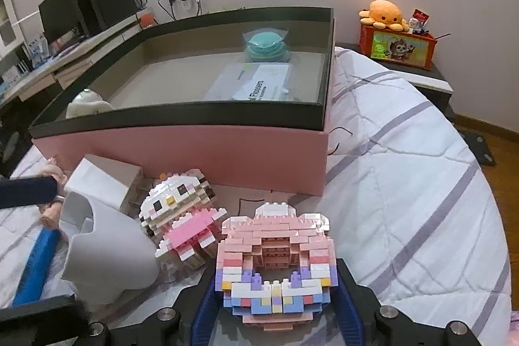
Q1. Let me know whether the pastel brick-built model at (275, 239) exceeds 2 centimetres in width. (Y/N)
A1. Y

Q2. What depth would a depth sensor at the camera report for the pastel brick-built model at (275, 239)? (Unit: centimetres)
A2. around 10.4 centimetres

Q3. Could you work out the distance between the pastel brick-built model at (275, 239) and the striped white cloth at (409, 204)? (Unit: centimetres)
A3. around 8.2 centimetres

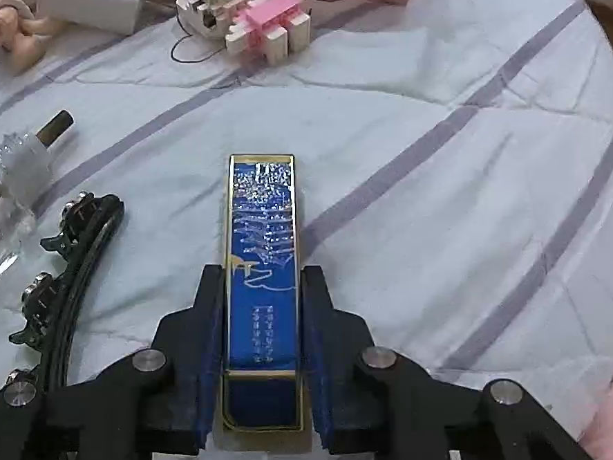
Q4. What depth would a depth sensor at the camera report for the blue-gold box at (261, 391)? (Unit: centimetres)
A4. around 9.1 centimetres

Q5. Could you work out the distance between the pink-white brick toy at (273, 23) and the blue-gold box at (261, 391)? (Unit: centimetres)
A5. around 12.5 centimetres

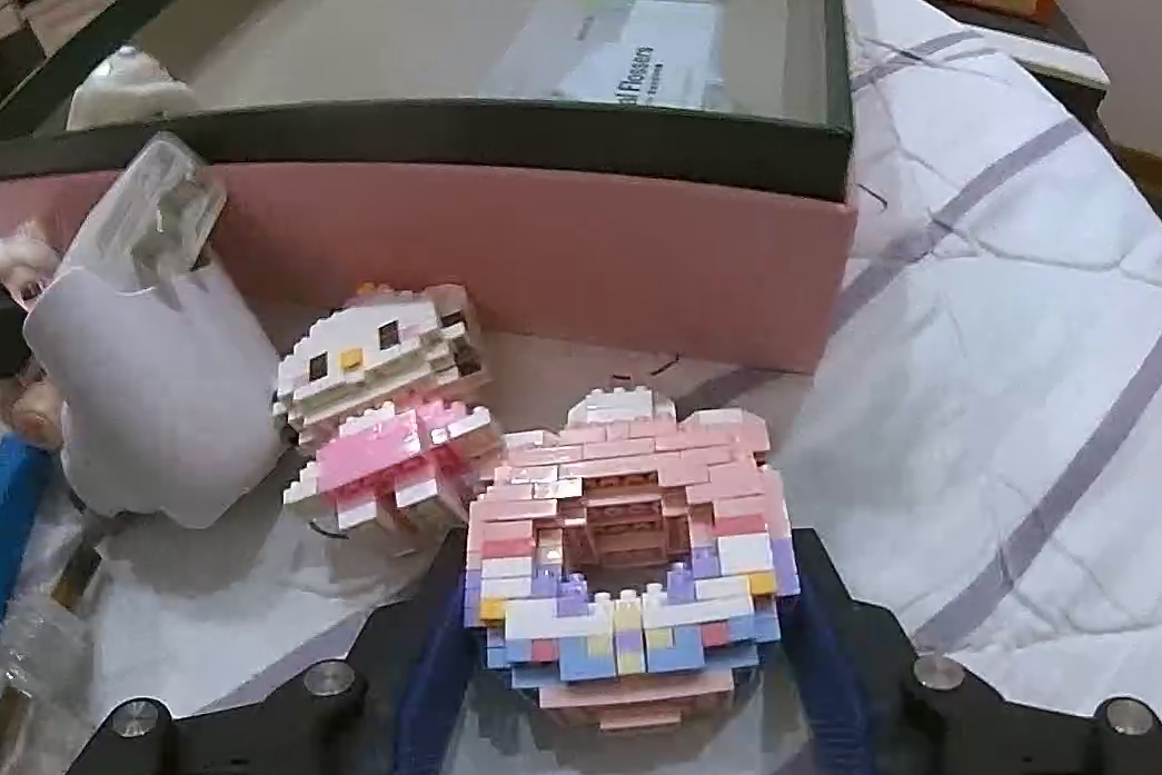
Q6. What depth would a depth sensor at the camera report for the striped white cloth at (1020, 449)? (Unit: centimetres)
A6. around 12.4 centimetres

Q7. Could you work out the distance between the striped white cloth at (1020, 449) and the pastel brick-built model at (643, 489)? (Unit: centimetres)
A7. around 8.1 centimetres

